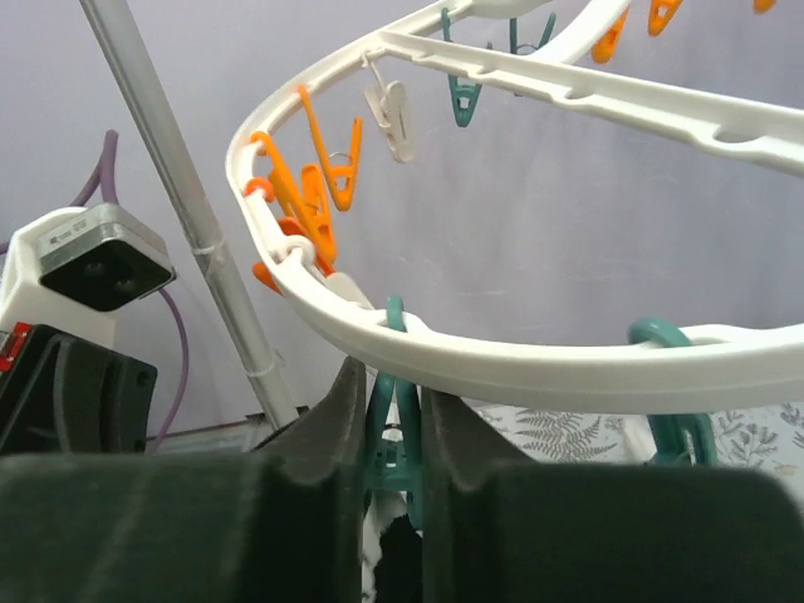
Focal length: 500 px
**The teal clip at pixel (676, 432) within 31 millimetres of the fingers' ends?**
no

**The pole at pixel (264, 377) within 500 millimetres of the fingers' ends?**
yes

